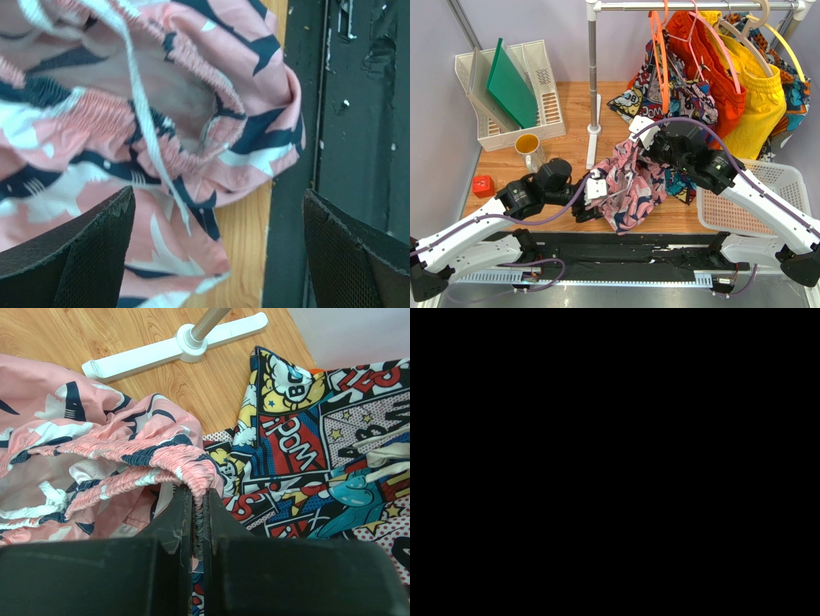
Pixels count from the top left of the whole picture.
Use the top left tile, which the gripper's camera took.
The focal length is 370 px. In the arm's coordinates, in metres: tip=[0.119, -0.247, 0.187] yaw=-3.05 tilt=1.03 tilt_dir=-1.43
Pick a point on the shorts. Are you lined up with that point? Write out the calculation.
Shorts: pixel (107, 132)
Where the gripper would land if lowered straight down: (235, 205)
Error right in the picture ≈ -0.063 m
Error up in the picture ≈ 0.036 m
Picture right, in the arm's axes = (cos(yaw), sin(yaw)) = (cos(-3.05), sin(-3.05)) = (-0.996, -0.091)
Picture up, in the arm's axes = (-sin(yaw), cos(yaw)) = (0.091, -0.996)
Move = error right × picture right + error up × picture up = -0.063 × (-0.996, -0.091) + 0.036 × (0.091, -0.996) = (0.066, -0.030) m
Goal = tip + move = (0.119, -0.247) + (0.066, -0.030) = (0.185, -0.277) m
Length of the move = √(0.066² + (-0.030)²) = 0.072 m
Lined up (within 0.02 m)? 0.072 ≥ 0.02, so no
